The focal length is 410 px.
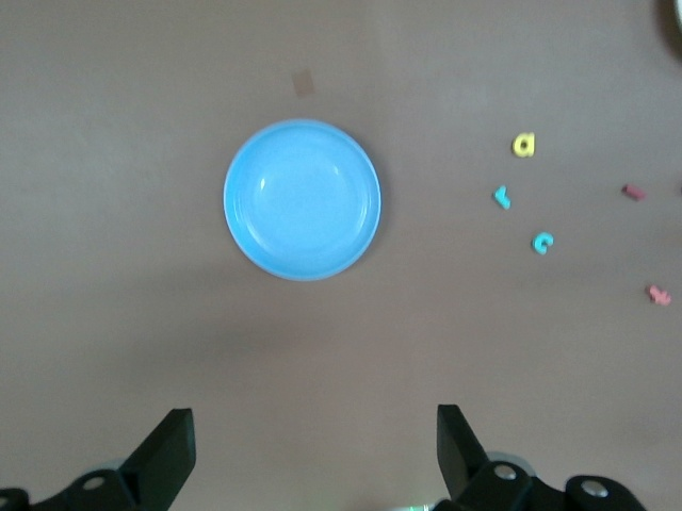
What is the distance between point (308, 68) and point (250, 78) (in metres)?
0.07

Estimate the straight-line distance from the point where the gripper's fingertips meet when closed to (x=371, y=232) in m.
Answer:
0.38

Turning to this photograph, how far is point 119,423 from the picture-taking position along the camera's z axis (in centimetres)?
61.6

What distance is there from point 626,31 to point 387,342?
1.606ft

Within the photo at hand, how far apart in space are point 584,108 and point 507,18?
0.15 meters

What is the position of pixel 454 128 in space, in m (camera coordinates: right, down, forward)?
(0.139, -0.167, 0.521)

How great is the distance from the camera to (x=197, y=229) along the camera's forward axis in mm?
552

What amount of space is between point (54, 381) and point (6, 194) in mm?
274

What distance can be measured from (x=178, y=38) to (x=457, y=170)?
384 millimetres

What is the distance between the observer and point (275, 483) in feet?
2.08

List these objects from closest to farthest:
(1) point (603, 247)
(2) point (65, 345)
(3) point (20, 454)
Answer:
(1) point (603, 247) → (2) point (65, 345) → (3) point (20, 454)

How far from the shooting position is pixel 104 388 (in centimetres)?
60.4

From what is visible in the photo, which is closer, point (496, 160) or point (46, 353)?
point (496, 160)

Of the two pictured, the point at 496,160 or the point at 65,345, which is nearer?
the point at 496,160

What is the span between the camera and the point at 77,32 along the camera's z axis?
0.50 m

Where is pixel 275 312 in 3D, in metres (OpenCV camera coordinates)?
(-0.096, 0.073, 0.576)

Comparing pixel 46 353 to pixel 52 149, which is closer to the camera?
pixel 52 149

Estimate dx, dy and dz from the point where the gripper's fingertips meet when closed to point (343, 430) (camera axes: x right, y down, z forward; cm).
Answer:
(0.9, 19.2, 44.9)

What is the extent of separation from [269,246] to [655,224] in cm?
51.3

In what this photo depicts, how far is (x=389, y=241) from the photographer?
0.55 meters

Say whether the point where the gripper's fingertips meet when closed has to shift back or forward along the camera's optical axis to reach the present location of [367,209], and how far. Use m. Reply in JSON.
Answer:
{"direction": "forward", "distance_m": 0.369}

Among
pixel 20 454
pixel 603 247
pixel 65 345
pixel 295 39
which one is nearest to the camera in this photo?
pixel 295 39

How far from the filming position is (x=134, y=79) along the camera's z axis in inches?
20.20

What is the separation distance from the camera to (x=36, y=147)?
53.3 cm

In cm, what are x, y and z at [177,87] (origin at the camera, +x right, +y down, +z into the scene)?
(-20.9, -21.6, 51.4)

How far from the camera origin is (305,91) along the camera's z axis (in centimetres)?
51.3

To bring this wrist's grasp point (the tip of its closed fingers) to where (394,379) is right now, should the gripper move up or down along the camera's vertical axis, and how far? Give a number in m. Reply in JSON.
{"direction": "down", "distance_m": 0.110}
